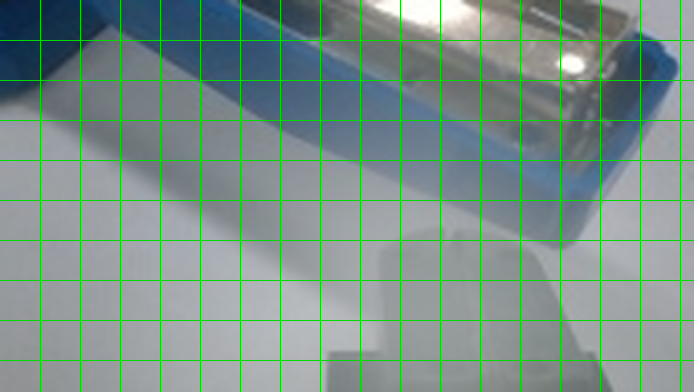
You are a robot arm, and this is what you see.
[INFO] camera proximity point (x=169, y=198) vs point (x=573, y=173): point (x=573, y=173)
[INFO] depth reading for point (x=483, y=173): 3.6 in
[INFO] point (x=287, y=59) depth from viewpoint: 3.9 in
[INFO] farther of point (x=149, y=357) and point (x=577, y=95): point (x=149, y=357)
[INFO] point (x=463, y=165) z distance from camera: 3.6 in
